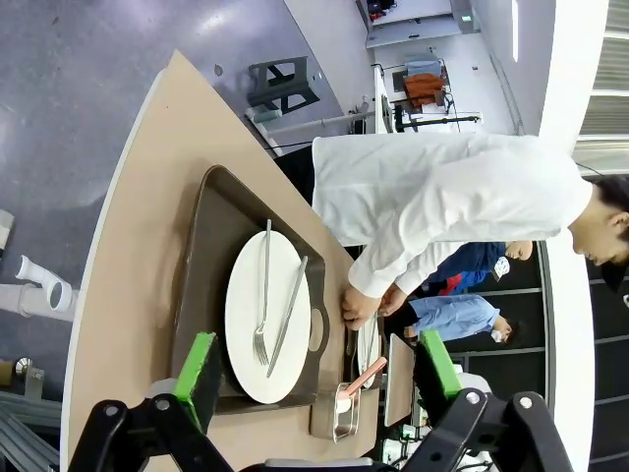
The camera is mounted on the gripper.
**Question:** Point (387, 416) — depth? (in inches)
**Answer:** roughly 77.8 inches

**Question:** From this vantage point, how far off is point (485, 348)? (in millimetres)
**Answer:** roughly 4180 millimetres

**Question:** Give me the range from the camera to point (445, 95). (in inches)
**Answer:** roughly 222.9 inches

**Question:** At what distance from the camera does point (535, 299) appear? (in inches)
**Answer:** roughly 166.2 inches

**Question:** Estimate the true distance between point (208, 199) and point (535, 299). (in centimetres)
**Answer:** roughly 502.5 centimetres

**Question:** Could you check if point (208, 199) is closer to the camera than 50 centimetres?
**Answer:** yes

